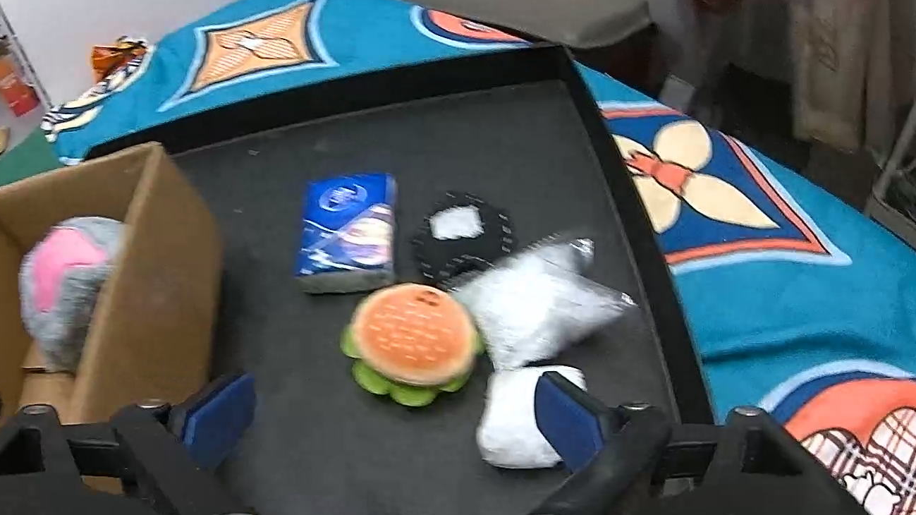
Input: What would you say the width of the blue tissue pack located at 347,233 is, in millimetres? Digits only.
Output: 50
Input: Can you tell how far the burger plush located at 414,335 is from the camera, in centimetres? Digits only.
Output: 22.2
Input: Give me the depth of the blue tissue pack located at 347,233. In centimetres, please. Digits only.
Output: 27.7
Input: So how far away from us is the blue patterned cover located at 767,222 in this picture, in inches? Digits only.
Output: 9.9
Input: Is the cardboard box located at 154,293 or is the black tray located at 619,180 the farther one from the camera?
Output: black tray
